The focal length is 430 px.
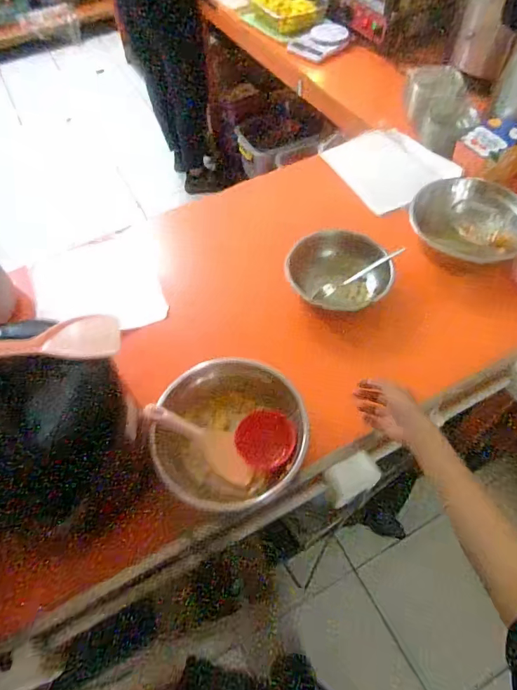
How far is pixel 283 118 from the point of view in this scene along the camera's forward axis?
75.61 inches

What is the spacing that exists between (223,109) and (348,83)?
91.1 centimetres

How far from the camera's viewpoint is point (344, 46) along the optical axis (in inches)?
51.78

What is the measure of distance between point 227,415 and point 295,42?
1.28 m

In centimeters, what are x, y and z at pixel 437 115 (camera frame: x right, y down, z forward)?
(42.3, -54.3, 103.1)

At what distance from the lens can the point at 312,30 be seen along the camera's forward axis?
136.4 centimetres

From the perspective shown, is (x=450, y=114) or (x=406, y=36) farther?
(x=406, y=36)

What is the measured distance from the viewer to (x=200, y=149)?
84.59 inches

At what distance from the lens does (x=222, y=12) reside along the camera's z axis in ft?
5.17

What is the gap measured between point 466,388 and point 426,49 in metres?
1.08

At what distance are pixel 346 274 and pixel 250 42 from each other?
3.837 ft

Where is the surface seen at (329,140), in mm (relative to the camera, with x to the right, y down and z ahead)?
(178, -516, 1097)

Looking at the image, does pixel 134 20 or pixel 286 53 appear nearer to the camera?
pixel 286 53

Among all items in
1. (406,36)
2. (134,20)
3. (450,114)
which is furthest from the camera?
(134,20)

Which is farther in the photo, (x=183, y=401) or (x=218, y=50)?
(x=218, y=50)

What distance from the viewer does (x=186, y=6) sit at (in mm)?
1818

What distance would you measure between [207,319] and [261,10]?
1224 millimetres

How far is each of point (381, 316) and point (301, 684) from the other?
25.28 inches

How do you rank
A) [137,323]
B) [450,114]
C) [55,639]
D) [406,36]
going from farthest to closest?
[406,36] → [450,114] → [137,323] → [55,639]

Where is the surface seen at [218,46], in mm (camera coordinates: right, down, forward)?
(-172, -1279, 1869)

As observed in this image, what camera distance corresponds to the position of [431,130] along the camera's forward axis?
1.05 meters

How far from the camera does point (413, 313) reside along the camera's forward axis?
89.4cm

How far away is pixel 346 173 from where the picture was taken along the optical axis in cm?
106.5
